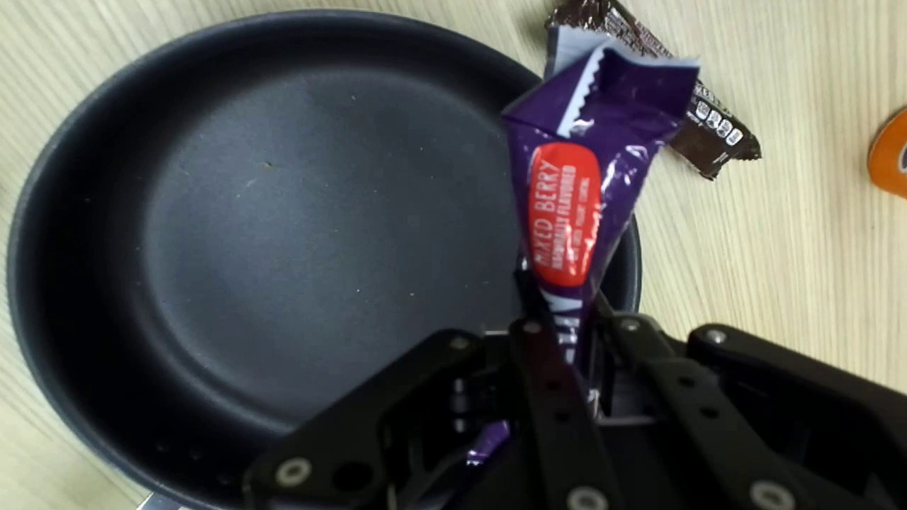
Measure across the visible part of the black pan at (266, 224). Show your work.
Real span ≈ 24.4 cm
Edge pixels: (40, 383), (514, 62)
Span in pixels = √((514 − 40)² + (383 − 62)²) = 572 px
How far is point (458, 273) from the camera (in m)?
0.302
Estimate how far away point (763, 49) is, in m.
0.276
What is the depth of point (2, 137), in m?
0.237
